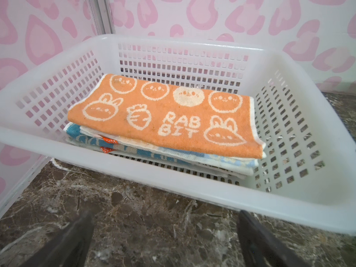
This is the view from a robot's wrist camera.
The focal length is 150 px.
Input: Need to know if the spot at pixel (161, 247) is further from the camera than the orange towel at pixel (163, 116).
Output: no
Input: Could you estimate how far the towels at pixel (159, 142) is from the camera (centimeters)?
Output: around 18.2 cm
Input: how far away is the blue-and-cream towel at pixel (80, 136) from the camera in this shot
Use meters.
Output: around 0.207 m
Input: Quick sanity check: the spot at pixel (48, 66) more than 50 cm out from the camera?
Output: no
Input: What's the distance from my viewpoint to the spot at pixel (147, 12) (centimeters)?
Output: around 35.7 cm
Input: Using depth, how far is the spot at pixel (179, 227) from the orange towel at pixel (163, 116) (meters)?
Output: around 0.137 m
